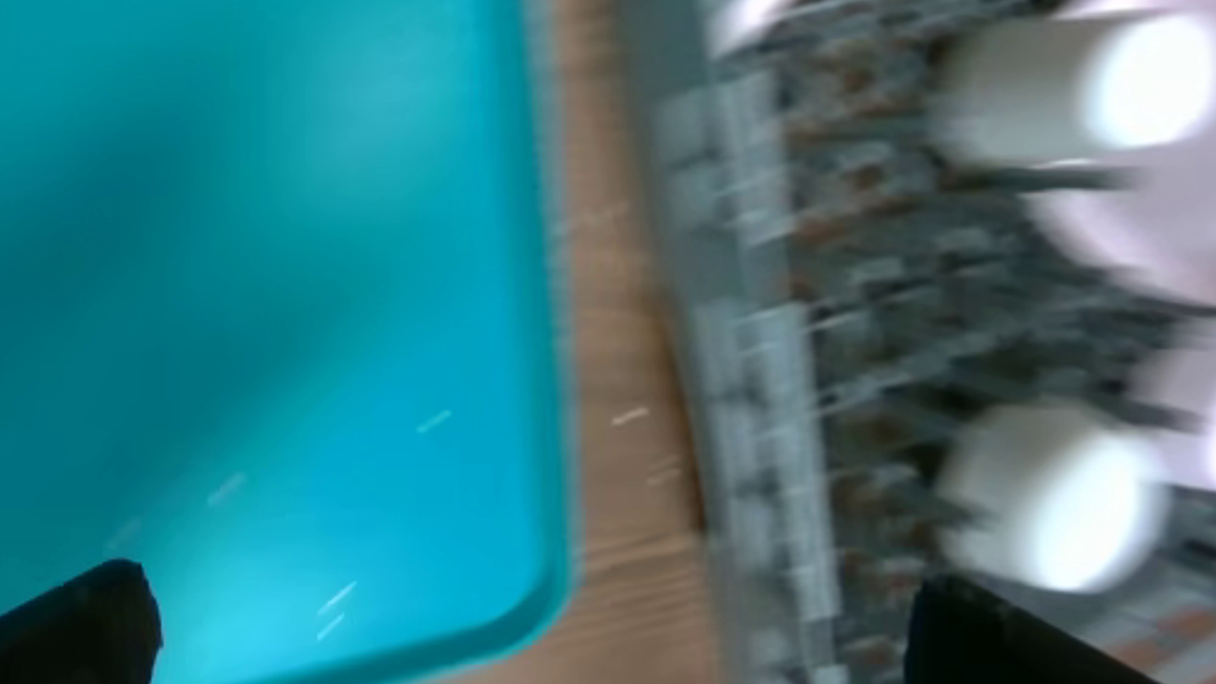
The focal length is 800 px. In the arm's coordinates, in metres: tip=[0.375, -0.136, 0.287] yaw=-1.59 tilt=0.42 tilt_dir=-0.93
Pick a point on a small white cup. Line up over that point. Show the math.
Small white cup: pixel (1073, 91)
Spot straight below the gripper: (323, 272)
Gap right in the picture: about 0.317 m
Gap up in the picture: about 0.084 m
Picture right, in the arm's axes = (cos(yaw), sin(yaw)) = (cos(-1.59), sin(-1.59)) = (-0.019, -1.000)
Picture up, in the arm's axes = (-sin(yaw), cos(yaw)) = (1.000, -0.019)
Move = gap right * picture right + gap up * picture up = 0.317 * (-0.019, -1.000) + 0.084 * (1.000, -0.019) = (0.078, -0.319) m
Target = tip + move = (0.375, -0.136) + (0.078, -0.319) = (0.453, -0.455) m
Length of the move = sqrt(0.078^2 + (-0.319)^2) = 0.328 m
Lined up to begin with (within 0.02 m)? 0.328 >= 0.02, so no
